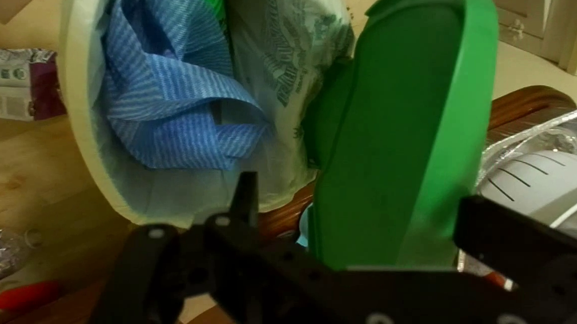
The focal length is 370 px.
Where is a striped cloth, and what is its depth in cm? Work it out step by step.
Pixel: (201, 140)
Edge pixels: (104, 103), (227, 43)
Span in pixels = sqrt((227 - 104)^2 + (103 - 43)^2) = 137 px
Physical span: about 12.5 cm
Distance from the camera = focal length * physical span / span in pixels = 370 * 12.5 / 137 = 33.8 cm
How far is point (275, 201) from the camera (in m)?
0.370
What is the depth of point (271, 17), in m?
0.284
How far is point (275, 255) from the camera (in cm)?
9.1
